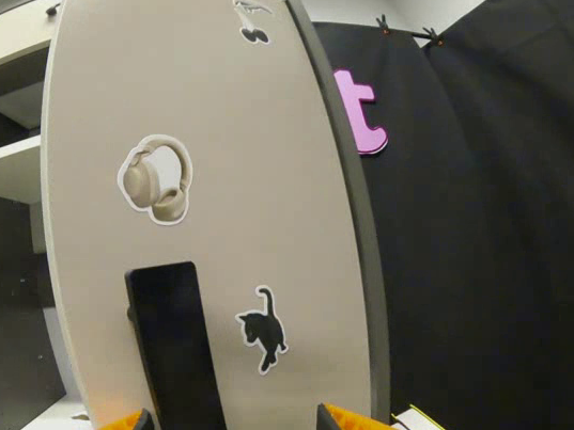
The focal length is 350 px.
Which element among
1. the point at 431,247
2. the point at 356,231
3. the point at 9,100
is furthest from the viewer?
the point at 431,247

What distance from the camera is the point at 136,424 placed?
10.8 centimetres

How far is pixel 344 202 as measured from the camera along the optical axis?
294 mm

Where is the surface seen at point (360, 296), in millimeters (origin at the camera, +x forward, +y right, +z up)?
(286, 66, -78)

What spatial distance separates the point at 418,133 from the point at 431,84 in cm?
22.9

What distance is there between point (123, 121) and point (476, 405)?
3.650 ft

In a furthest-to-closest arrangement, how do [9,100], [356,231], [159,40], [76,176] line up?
1. [9,100]
2. [356,231]
3. [159,40]
4. [76,176]

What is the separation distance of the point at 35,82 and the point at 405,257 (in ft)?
2.784

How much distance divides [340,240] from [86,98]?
218mm

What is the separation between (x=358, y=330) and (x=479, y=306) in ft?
2.340

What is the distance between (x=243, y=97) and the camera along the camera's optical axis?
22.9 cm

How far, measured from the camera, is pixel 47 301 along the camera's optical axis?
504mm

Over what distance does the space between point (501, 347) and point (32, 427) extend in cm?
111.8

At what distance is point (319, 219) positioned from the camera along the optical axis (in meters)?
0.262

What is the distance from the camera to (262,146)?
0.232m

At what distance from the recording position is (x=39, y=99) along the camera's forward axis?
436 mm

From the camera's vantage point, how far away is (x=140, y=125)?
0.531ft

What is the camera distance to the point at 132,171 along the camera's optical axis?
15.3cm

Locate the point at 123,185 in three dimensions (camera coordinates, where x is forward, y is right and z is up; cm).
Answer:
(14.8, -7.7, 1.8)

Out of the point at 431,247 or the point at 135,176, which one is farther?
the point at 431,247

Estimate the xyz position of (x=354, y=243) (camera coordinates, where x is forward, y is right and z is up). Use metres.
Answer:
(0.293, 0.059, -0.027)

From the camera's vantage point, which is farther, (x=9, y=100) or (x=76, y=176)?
(x=9, y=100)

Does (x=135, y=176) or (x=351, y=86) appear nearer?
(x=135, y=176)
